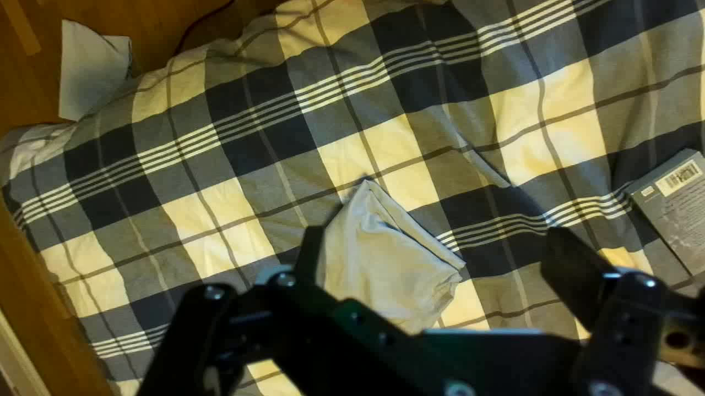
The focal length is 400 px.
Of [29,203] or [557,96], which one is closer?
[557,96]

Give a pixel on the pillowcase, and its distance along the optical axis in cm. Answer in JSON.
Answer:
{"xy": [396, 269], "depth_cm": 69.8}

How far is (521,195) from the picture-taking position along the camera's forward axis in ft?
2.130

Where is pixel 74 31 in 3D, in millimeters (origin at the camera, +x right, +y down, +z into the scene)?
(-878, -529, 1268)

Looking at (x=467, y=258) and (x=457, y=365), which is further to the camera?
(x=467, y=258)

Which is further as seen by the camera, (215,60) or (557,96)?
(215,60)

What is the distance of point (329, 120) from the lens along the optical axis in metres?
0.661

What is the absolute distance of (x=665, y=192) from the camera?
0.612 m

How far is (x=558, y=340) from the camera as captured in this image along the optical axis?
94mm

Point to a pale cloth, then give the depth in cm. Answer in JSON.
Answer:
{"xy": [91, 68], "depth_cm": 129.7}

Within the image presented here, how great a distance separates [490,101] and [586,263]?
1.752ft

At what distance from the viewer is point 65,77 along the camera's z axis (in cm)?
131.9

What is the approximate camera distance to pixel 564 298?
0.472 ft

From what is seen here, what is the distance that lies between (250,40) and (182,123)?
7.33 inches

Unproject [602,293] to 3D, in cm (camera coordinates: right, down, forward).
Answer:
(7.6, 2.9, 12.3)

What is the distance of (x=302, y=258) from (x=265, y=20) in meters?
0.658

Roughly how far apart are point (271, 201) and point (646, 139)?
603 mm

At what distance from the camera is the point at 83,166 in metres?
0.752

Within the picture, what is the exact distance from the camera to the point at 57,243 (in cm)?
79.3
